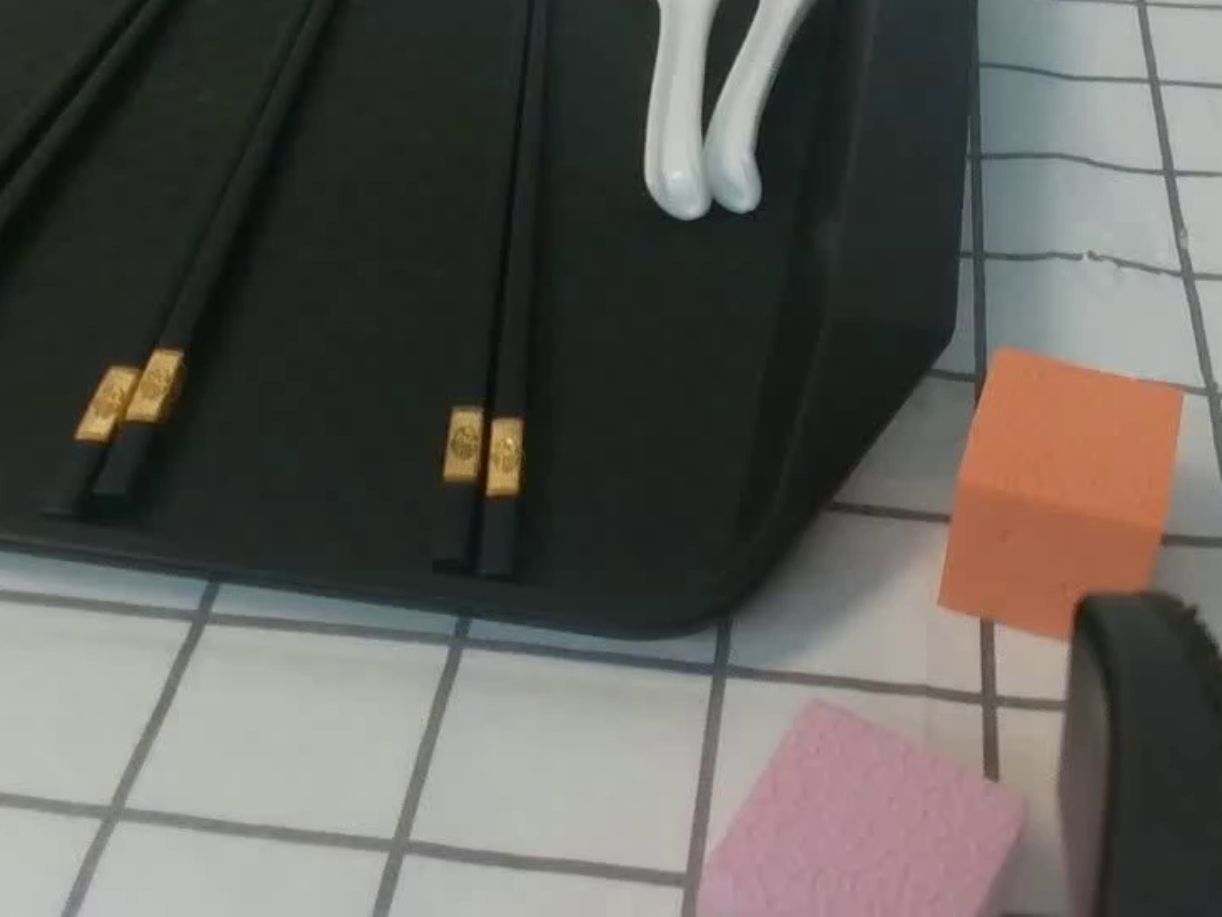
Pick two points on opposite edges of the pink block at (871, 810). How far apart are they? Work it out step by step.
True size ~ 4.3 cm
Edges: (737, 810), (1024, 810)
Size in pixels = 1024 - 737 = 287 px
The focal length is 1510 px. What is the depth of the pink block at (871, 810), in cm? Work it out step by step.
Depth = focal length * true size / size in pixels = 1510 * 4.3 / 287 = 22.6 cm
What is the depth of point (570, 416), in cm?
33.0
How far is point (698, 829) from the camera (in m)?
0.26
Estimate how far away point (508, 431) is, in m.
0.32
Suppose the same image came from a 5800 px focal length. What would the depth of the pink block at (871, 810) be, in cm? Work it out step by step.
Depth = focal length * true size / size in pixels = 5800 * 4.3 / 287 = 86.9 cm
